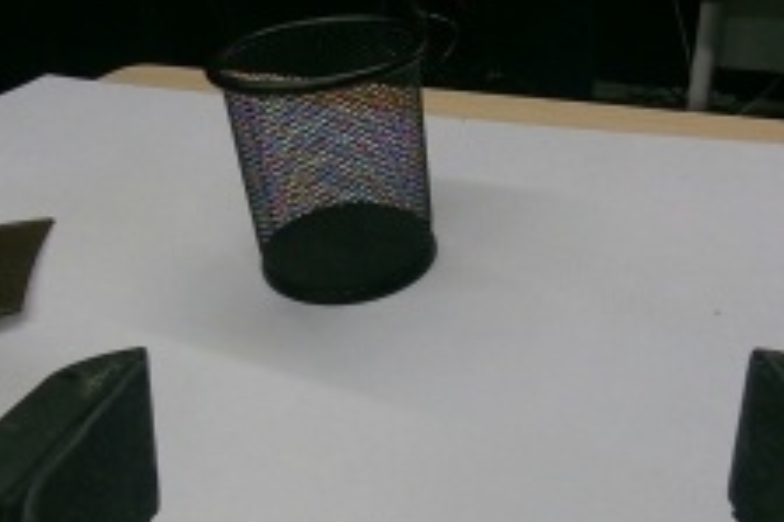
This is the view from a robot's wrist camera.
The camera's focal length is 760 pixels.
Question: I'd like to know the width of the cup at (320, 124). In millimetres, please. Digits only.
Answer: 75

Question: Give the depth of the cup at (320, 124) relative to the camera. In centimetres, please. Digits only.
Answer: 28.3

